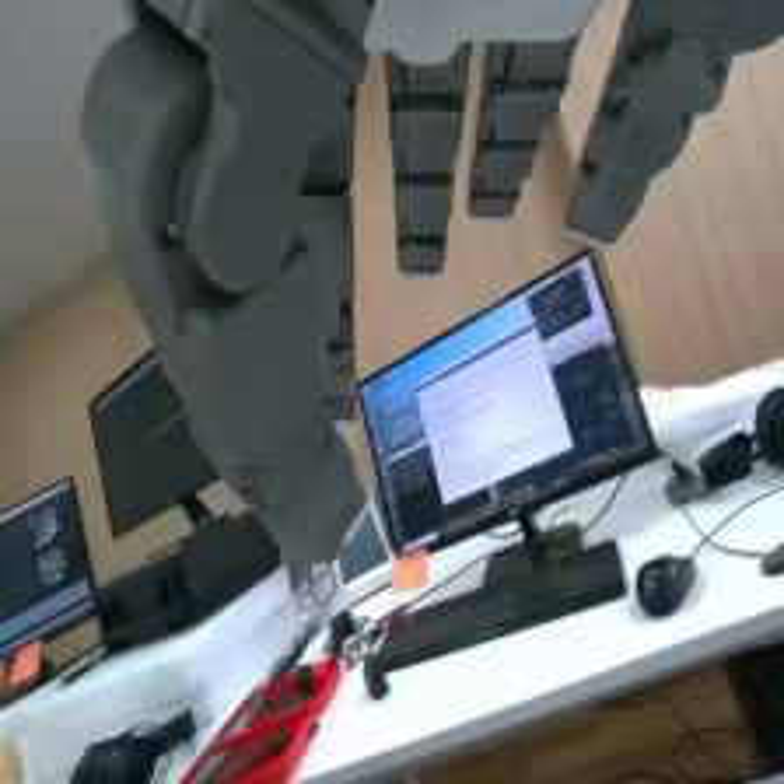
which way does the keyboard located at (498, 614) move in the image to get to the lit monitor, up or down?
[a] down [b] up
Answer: [b] up
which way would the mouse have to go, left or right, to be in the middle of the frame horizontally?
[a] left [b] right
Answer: [a] left
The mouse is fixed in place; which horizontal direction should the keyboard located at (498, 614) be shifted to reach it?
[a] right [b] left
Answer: [a] right
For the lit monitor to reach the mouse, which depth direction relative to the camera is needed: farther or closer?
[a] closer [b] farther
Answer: [a] closer
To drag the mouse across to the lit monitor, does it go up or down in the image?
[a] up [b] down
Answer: [a] up
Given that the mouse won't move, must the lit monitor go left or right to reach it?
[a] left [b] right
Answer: [b] right
